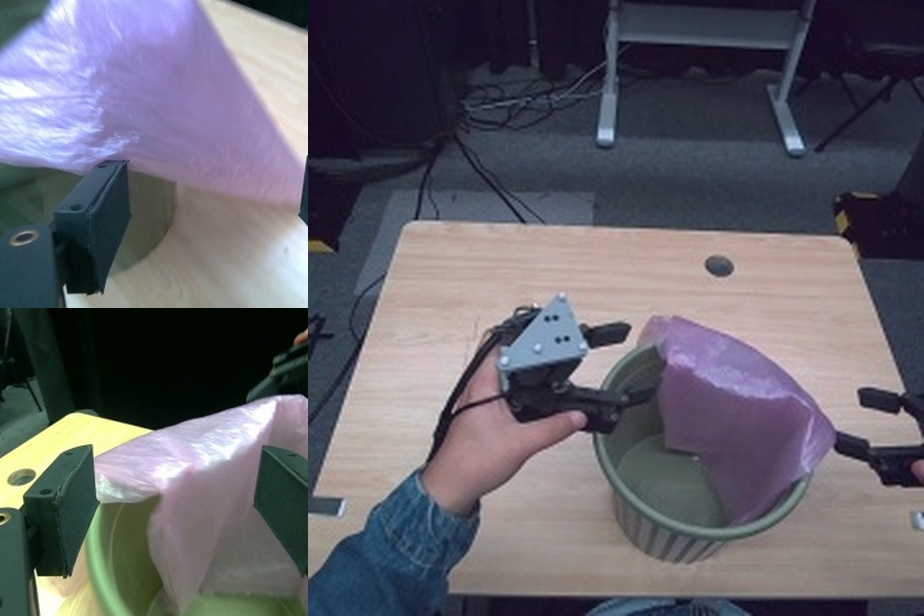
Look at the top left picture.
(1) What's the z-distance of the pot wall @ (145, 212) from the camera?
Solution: 230 mm from the camera.
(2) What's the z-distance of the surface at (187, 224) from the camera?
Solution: Roughly 287 mm.
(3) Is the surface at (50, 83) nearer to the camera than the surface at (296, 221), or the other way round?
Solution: The surface at (50, 83) is closer to the camera.
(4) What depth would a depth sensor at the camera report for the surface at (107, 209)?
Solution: It's about 75 mm away.
